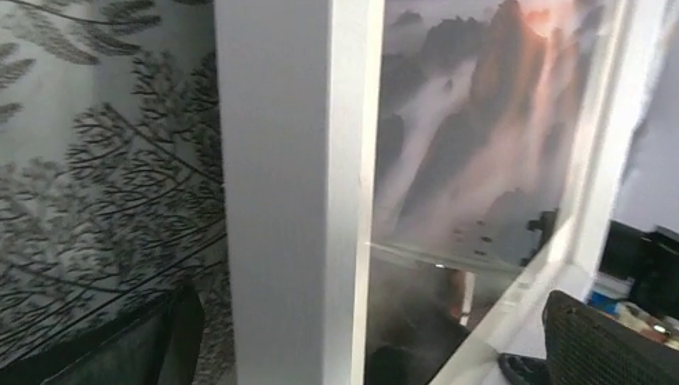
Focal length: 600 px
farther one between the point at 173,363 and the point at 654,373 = point at 173,363
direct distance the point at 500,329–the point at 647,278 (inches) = 16.3
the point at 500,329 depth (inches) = 12.1
